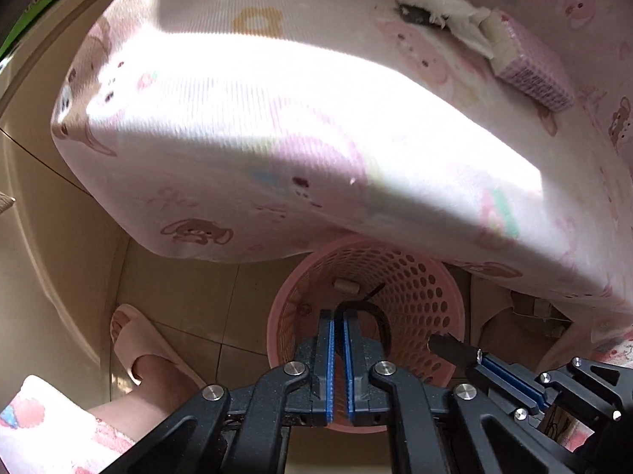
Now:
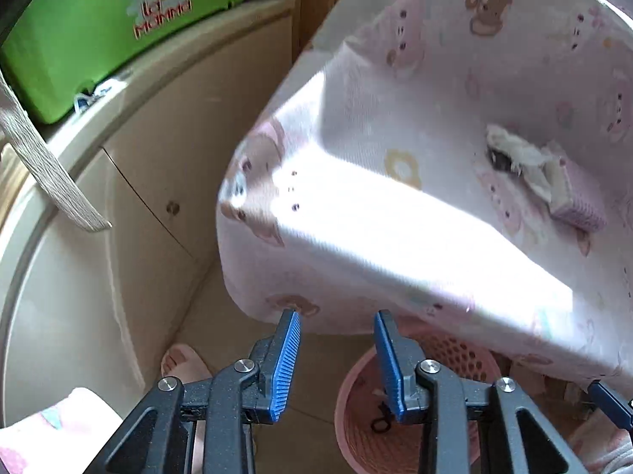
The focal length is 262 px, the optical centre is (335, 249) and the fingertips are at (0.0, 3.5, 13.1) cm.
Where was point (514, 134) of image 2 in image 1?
out of view
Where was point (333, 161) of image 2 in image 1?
[168, 37]
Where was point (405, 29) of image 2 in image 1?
out of view
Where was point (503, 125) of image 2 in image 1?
out of view
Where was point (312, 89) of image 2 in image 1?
out of view
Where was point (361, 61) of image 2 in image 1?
out of view
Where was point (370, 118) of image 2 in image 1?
out of view
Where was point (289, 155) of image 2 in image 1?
[117, 48]
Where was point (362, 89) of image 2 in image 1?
out of view
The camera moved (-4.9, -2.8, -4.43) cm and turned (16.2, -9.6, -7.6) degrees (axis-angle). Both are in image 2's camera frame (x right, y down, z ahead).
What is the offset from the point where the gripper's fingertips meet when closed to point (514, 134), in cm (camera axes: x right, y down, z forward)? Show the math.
Same point in image 1: out of view, so can't triangulate
Depth by eye: about 19.1 cm
Right of the camera: about 17.4 cm
Down from the camera: about -11.1 cm
From the fingertips = (right, down, depth) - fingertips = (17.4, -11.1, 19.1) - (0.0, 3.5, 13.1) = (17.4, -14.6, 6.0) cm
Would the fingertips close on that exact spot? no
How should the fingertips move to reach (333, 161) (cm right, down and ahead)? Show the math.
Same point in image 1: (168, 37)
Lens distortion: too large to triangulate
Depth by eye: about 15.2 cm
Right of the camera: about -0.1 cm
Down from the camera: about -5.3 cm
From the fingertips = (right, down, depth) - fingertips = (-0.1, -5.3, 15.2) - (0.0, 3.5, 13.1) = (-0.1, -8.8, 2.1) cm
Would the fingertips close on that exact spot? no
